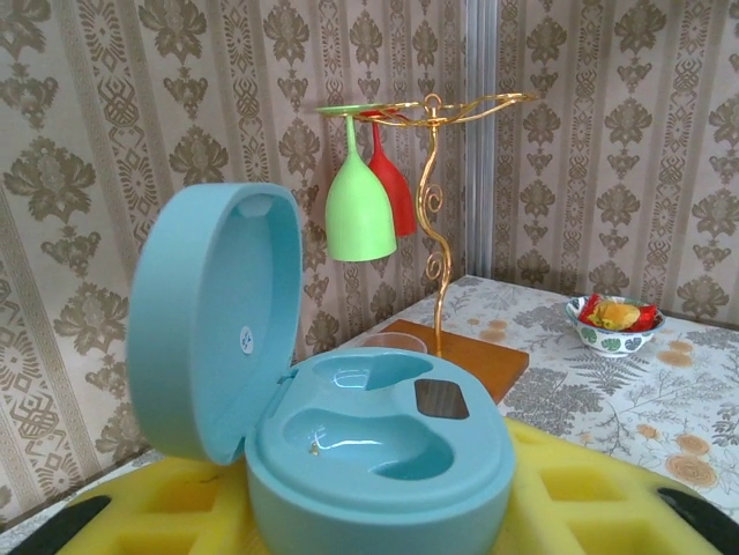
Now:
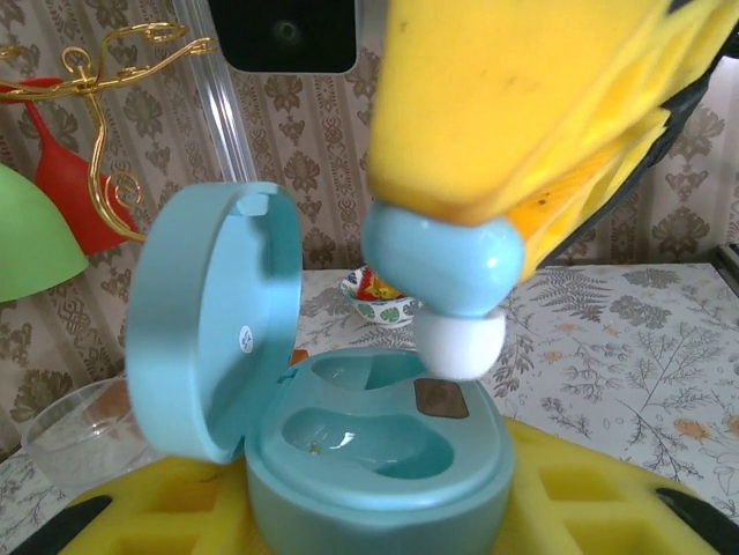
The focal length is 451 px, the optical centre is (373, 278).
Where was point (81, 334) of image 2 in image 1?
[351, 294]
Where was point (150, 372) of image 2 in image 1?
moved
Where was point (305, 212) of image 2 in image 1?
[529, 234]
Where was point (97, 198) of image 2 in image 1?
[420, 200]
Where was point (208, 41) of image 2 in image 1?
[526, 97]
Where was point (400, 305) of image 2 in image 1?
[623, 338]
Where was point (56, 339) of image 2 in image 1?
[338, 293]
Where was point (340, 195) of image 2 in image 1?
[567, 226]
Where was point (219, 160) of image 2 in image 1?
[466, 176]
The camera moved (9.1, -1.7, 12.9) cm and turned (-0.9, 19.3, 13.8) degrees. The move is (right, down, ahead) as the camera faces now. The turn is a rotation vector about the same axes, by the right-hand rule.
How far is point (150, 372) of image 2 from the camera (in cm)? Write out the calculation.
Same point in image 1: it moved, so can't triangulate
Depth ≈ 4.8 cm
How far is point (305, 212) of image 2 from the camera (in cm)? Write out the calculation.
Same point in image 1: (529, 234)
Lens distortion: small
With the camera's turn undone = (529, 234) rotated by (0.9, -19.3, -13.8) degrees = (358, 213)
Disparity in x = 358 - 305 = 53 px
Pixels from centre = 358 - 373 = -15 px
Depth = (focal length × move right - pixels from centre × move ahead) / disparity = (451 × 9.1 - (-15) × 12.9) / 53 = (4104.1 - (-193.5)) / 53 = 4297.6 / 53 = 81.1 cm
